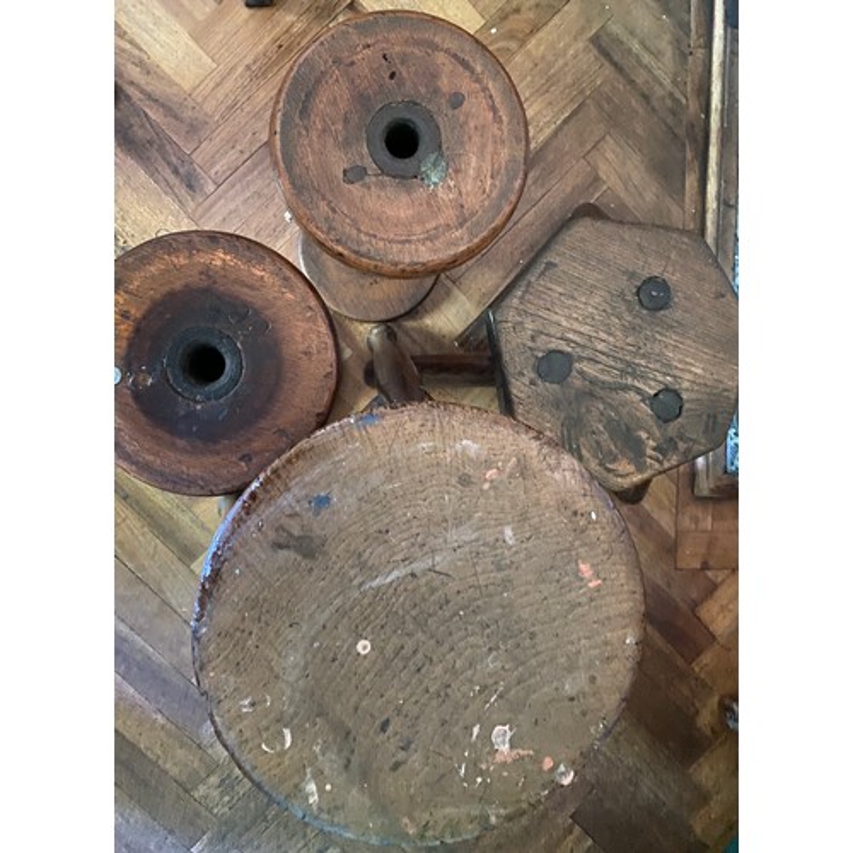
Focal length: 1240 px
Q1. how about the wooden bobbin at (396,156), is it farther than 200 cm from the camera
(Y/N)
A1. N

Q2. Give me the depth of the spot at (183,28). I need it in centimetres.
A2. 141.6 cm

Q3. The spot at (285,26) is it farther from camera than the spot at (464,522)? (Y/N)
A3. Y

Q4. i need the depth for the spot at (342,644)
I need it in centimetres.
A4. 92.2 cm

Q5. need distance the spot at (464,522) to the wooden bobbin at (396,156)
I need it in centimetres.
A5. 33.5 cm

